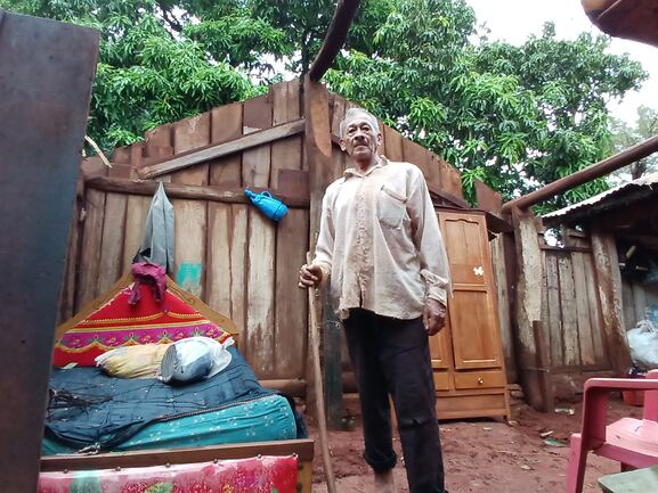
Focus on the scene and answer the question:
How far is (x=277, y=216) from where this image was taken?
14.0 feet

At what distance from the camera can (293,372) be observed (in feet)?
13.7

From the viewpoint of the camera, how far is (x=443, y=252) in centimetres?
213

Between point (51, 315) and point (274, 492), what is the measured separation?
2.87ft

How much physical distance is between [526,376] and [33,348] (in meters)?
5.06

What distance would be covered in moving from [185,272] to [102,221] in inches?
30.6

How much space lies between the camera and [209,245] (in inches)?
164

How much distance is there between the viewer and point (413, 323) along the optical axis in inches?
78.3

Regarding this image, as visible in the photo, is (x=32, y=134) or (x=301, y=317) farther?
(x=301, y=317)

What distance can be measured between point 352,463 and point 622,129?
19093 millimetres

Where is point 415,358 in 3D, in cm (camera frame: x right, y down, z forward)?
(35, 45, 194)

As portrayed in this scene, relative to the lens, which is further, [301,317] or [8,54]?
[301,317]

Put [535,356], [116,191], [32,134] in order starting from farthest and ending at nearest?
1. [535,356]
2. [116,191]
3. [32,134]

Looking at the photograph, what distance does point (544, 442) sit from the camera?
406 centimetres

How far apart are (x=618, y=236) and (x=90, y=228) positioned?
650 centimetres

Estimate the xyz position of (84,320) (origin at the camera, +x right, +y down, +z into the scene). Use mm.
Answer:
(-1680, 510, 3313)

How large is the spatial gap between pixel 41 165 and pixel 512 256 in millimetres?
5192

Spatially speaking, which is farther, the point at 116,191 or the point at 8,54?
the point at 116,191

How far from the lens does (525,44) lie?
30.4 feet

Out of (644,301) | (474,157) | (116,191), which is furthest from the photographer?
(474,157)

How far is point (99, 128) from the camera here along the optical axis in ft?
24.0

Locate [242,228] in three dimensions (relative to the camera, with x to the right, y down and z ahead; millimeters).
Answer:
(-768, -162, 4267)

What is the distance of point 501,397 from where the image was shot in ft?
15.0
